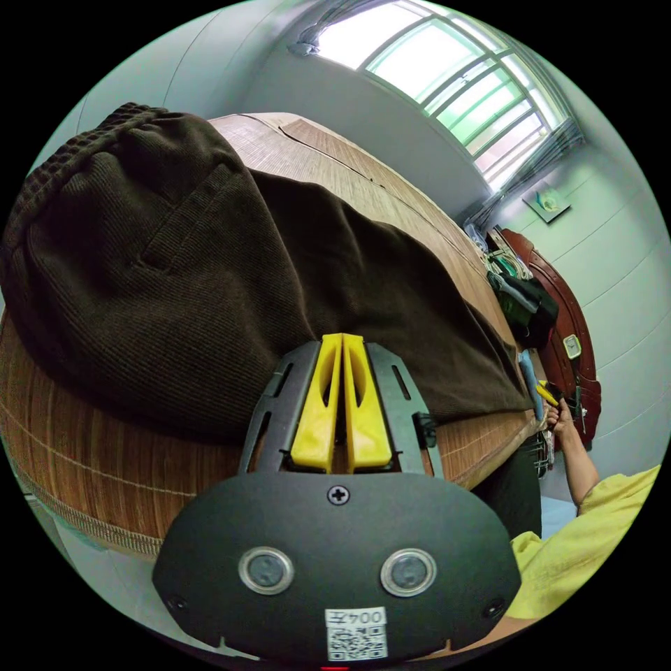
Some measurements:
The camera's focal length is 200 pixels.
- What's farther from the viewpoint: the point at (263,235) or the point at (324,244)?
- the point at (324,244)
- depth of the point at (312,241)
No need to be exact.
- 8 inches
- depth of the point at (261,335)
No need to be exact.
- 5 inches
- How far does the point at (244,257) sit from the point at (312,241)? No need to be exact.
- 4 inches
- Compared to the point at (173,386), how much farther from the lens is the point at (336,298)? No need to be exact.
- 5 inches
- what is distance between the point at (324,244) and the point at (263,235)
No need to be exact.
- 3 inches
